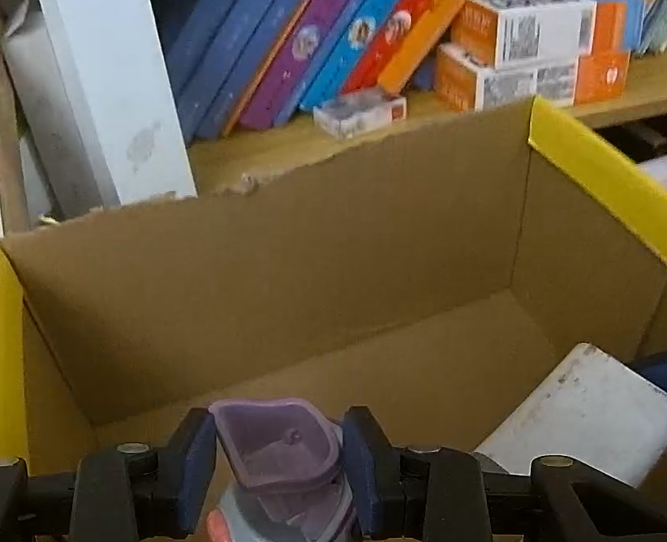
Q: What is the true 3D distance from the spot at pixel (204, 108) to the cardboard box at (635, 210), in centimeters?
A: 27
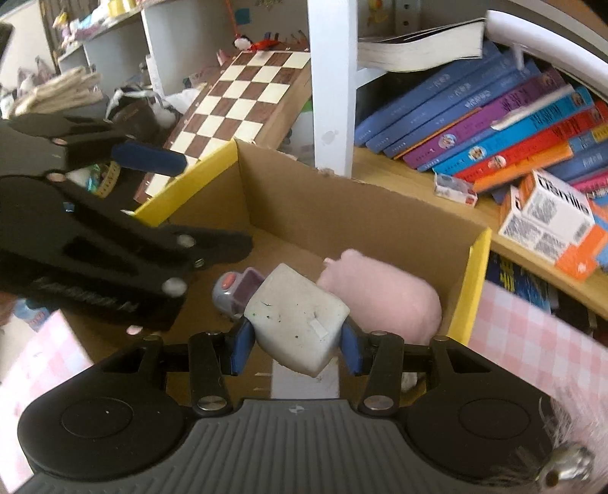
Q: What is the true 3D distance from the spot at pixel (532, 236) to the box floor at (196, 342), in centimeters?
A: 33
